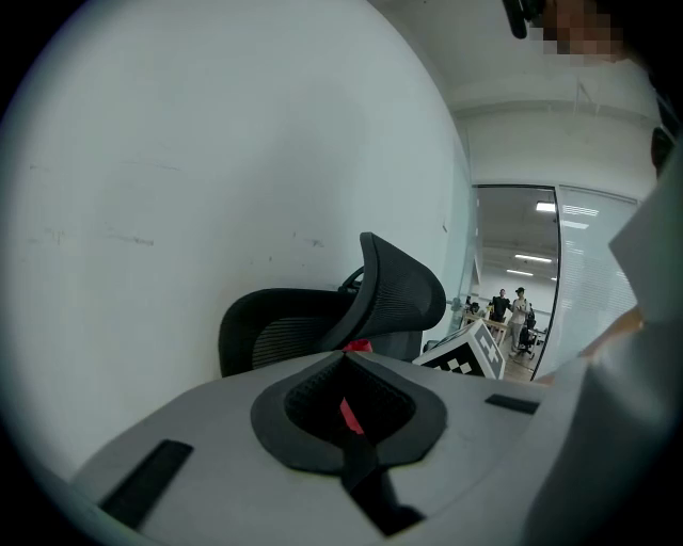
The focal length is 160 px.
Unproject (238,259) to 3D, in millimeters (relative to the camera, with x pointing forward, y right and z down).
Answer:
(212, -152, -18)

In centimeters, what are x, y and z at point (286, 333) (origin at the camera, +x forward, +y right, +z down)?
(19.3, -7.2, 7.9)

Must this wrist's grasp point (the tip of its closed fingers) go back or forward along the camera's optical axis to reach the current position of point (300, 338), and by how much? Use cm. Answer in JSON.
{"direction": "forward", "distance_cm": 9.5}

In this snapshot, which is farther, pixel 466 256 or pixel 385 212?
pixel 466 256

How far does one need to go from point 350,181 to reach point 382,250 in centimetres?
19.0

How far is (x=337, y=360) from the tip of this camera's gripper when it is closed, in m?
0.019

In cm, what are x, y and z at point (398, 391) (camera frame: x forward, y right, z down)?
(6.0, 2.5, 5.4)

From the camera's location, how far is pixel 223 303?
0.665 ft

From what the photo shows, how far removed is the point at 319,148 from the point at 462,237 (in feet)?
4.058

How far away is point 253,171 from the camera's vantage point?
203 millimetres

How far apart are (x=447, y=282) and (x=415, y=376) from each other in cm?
108.8

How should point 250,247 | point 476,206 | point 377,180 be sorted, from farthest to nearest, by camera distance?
point 476,206 > point 377,180 > point 250,247

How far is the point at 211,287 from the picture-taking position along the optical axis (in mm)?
190

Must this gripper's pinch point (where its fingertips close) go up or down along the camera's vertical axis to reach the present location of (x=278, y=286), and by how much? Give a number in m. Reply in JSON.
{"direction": "up", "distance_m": 0.029}

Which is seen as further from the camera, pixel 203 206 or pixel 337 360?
pixel 203 206

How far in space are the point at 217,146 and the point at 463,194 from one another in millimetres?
1526

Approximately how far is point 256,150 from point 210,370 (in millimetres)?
355

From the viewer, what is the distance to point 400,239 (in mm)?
493

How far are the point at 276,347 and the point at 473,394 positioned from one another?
0.637ft

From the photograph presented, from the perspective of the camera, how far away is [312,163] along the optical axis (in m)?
0.263

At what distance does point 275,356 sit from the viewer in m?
0.175

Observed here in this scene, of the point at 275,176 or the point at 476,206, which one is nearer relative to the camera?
the point at 275,176

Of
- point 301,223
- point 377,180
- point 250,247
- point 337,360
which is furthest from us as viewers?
point 377,180

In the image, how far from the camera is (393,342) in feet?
1.131

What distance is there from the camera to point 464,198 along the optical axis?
3.486 ft

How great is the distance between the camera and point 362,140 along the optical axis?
332mm

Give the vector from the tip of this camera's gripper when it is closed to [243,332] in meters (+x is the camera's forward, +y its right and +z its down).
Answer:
(0.036, -0.110, 0.009)
